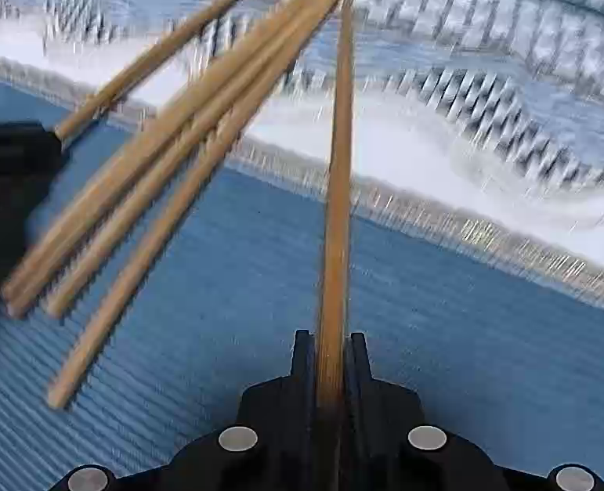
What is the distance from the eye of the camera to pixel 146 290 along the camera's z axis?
163 millimetres

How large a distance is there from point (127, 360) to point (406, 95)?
0.496ft

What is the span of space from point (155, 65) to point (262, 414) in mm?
191

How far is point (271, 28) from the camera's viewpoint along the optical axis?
217mm

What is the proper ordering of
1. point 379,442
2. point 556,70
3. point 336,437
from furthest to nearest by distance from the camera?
point 556,70 → point 336,437 → point 379,442

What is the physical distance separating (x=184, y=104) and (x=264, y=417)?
149mm

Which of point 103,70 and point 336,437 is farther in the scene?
point 103,70

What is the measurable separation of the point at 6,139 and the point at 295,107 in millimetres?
119

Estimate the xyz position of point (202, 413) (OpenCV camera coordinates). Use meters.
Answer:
(-0.031, 0.052, 0.141)

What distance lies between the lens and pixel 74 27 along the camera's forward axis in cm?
25.1

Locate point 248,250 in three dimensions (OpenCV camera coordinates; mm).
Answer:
(-18, 2, 167)

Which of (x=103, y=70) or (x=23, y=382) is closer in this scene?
(x=23, y=382)

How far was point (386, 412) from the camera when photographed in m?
0.090

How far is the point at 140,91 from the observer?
21.3cm

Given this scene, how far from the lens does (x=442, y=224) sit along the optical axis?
0.164m

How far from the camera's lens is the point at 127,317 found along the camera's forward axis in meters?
0.159

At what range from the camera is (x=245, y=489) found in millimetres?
72

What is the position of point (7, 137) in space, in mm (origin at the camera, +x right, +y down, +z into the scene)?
(-114, -40, 158)

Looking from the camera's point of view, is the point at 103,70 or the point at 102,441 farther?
the point at 103,70

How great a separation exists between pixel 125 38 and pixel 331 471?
0.234 m

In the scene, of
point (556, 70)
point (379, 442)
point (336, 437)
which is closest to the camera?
point (379, 442)

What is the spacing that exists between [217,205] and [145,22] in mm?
140

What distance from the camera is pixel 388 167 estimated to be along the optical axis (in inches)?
6.98
